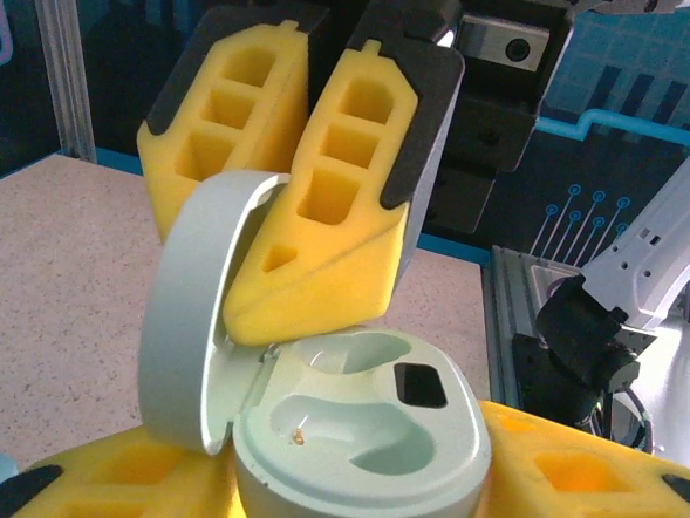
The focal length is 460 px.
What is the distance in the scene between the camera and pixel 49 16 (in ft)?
2.191

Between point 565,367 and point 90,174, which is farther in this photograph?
point 90,174

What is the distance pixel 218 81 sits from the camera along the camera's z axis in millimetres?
96

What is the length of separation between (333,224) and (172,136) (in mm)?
37

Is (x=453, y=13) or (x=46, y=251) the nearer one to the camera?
(x=453, y=13)

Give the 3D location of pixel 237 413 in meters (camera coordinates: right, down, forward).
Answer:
(-0.017, 0.024, 0.071)

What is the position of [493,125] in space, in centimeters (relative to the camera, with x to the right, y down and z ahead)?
(4.1, -3.7, 12.4)

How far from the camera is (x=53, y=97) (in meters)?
0.729

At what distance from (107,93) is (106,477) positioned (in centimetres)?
82.5

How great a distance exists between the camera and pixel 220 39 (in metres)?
0.100

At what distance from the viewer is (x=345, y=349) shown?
9.6 centimetres

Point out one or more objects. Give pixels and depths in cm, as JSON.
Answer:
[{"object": "pale green charging case", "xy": [364, 440], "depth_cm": 7.0}]

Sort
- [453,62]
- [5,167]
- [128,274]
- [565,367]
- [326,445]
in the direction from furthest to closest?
1. [5,167]
2. [128,274]
3. [565,367]
4. [453,62]
5. [326,445]

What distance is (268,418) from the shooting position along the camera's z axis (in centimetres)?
6.7

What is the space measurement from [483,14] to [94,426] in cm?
41.0

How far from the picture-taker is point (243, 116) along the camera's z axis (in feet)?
0.318

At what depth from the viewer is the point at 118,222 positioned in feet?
2.031

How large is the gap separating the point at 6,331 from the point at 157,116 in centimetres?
46.1
